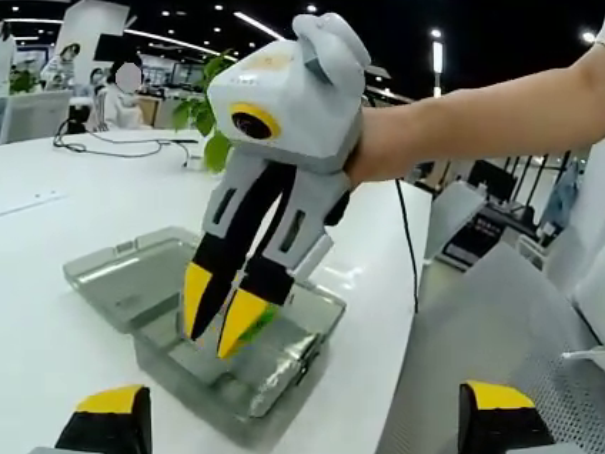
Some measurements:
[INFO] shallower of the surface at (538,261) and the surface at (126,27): the surface at (538,261)
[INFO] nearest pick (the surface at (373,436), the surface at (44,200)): the surface at (373,436)
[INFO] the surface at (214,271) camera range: 17.6 centimeters
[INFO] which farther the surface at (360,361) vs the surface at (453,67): the surface at (453,67)
